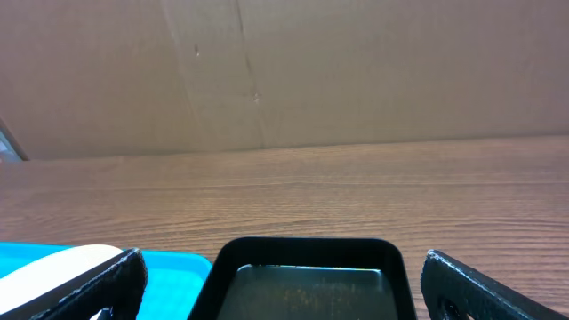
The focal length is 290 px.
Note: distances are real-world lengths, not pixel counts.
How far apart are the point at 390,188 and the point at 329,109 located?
21.6 centimetres

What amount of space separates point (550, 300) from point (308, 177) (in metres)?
0.34

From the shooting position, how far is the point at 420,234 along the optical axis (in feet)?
1.16

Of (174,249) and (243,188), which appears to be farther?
(243,188)

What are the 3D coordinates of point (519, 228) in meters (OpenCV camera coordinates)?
(0.284, 0.083, 0.341)

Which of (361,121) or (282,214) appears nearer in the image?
(282,214)

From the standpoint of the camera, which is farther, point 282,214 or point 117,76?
point 117,76

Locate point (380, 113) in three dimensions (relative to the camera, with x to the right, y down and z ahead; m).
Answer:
(0.196, -0.091, 0.576)

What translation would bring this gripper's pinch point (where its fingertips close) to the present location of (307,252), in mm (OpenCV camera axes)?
(28, 67, 221)

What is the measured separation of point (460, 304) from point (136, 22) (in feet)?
2.20

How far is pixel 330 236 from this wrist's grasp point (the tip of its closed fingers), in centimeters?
29.2

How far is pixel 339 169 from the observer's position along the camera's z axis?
52.6 cm

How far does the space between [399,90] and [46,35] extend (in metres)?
0.76

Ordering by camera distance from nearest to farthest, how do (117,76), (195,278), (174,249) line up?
(195,278)
(174,249)
(117,76)

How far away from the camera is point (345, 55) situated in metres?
0.54

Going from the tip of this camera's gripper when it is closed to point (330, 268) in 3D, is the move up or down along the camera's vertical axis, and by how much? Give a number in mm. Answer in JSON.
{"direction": "down", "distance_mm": 86}

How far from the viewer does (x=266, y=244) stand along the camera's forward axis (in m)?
0.32

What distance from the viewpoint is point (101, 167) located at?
68.4 cm

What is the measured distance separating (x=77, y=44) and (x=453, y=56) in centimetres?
76.2

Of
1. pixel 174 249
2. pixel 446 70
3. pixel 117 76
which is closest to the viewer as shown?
pixel 174 249

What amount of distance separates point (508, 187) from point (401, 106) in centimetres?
22.7

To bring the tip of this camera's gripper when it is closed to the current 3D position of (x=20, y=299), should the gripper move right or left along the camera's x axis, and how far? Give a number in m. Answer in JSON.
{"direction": "left", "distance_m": 0.301}

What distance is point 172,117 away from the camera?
660 mm

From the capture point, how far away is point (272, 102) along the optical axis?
0.60 m

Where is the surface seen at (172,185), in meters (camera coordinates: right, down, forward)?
(-0.212, 0.051, 0.556)

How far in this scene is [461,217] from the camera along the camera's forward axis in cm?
37.0

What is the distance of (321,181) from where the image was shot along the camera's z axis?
49.5cm
